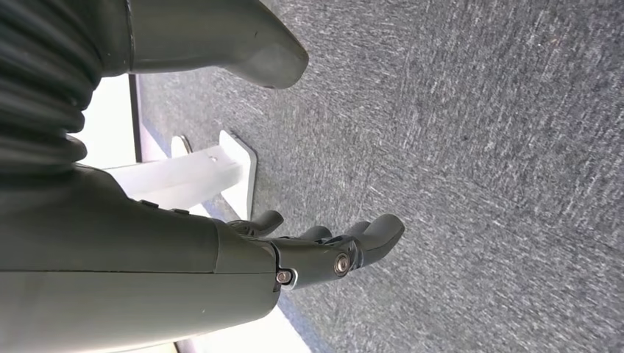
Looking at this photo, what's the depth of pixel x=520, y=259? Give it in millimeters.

approx. 509 mm

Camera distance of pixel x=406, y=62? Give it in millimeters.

approx. 582 mm

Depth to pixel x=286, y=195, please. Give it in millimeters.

approx. 981 mm

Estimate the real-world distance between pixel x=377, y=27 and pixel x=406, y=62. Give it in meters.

approx. 0.096 m

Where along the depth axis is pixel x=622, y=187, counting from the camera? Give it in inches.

approx. 15.7 in

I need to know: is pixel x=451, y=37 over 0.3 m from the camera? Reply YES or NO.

YES

